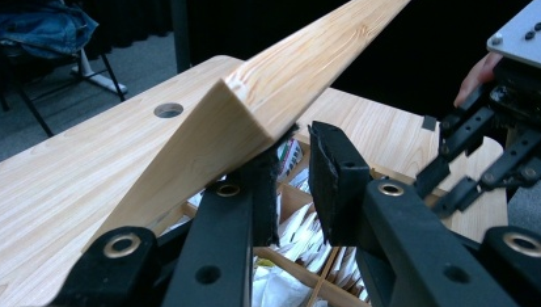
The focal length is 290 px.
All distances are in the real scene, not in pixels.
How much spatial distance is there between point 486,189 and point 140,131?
0.435 m

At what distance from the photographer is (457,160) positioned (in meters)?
0.426

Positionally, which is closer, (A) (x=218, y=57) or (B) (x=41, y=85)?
(A) (x=218, y=57)

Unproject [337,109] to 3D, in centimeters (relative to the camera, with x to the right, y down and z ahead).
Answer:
(12.3, -8.1, 52.3)

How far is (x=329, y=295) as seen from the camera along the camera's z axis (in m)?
0.205

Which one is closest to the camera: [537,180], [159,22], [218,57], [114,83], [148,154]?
[537,180]

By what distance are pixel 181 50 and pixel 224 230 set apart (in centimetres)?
137.7

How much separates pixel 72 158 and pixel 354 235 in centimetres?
42.8

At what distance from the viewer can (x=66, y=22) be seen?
1.350 metres

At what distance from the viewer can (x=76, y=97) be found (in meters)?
1.711

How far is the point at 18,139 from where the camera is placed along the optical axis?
1405mm

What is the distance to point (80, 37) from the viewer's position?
1.386 m

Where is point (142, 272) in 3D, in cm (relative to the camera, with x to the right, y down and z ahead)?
(-2.5, 2.3, 5.4)

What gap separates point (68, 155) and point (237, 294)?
17.54 inches

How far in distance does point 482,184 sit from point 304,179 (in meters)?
0.152

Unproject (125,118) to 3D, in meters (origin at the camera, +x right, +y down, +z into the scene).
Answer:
(-0.240, -0.057, 0.469)

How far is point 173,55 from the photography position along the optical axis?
7.397 feet

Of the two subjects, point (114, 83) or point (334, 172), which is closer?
point (334, 172)

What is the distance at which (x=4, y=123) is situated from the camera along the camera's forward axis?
148.8cm

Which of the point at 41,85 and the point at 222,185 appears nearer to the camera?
the point at 222,185

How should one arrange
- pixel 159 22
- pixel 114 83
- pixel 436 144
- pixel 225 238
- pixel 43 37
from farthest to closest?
pixel 159 22 → pixel 114 83 → pixel 43 37 → pixel 436 144 → pixel 225 238

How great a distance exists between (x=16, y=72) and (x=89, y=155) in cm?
193.5

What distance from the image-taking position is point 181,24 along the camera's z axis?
1203 mm
